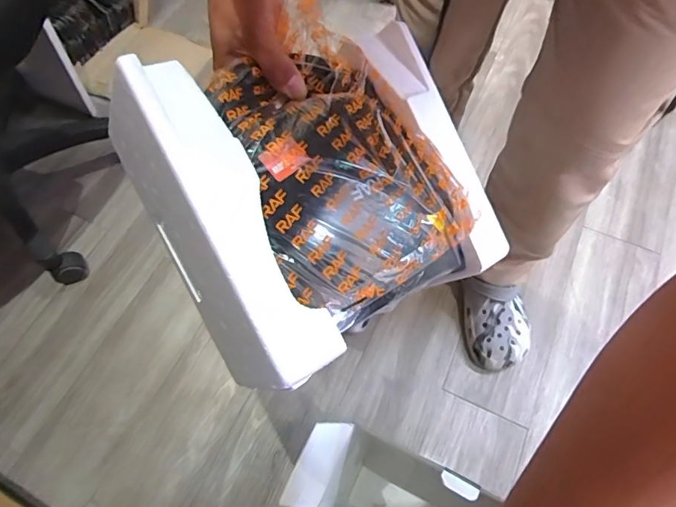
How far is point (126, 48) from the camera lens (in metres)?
1.229

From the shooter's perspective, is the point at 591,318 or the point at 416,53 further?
the point at 591,318

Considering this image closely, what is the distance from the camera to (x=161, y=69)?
12.08 inches

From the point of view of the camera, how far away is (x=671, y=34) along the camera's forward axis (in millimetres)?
419

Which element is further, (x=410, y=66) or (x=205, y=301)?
(x=410, y=66)

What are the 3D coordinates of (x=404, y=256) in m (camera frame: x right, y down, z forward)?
(0.051, 0.002, 0.369)

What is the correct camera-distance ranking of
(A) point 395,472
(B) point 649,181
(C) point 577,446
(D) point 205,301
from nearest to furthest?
(C) point 577,446 < (D) point 205,301 < (A) point 395,472 < (B) point 649,181

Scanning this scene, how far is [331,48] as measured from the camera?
390mm

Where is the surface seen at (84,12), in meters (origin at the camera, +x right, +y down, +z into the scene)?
(-0.671, -0.639, 1.140)

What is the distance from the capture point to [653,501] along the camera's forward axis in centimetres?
26.3

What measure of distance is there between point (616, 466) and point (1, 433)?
849 millimetres

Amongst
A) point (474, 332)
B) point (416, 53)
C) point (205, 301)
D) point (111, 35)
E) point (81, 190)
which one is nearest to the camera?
point (205, 301)

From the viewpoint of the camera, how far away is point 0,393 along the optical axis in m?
0.722

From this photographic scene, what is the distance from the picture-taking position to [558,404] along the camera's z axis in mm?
825

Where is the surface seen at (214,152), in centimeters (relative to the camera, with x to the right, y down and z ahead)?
(-8.4, -6.8, 30.0)

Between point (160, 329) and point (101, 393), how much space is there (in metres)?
0.149

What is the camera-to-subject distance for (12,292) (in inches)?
32.83

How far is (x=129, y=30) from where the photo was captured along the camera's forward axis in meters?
1.249

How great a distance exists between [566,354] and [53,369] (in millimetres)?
937

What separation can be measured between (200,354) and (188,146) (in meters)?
0.599

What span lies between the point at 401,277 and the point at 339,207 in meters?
0.073

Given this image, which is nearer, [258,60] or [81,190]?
[258,60]

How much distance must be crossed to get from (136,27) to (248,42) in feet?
3.745
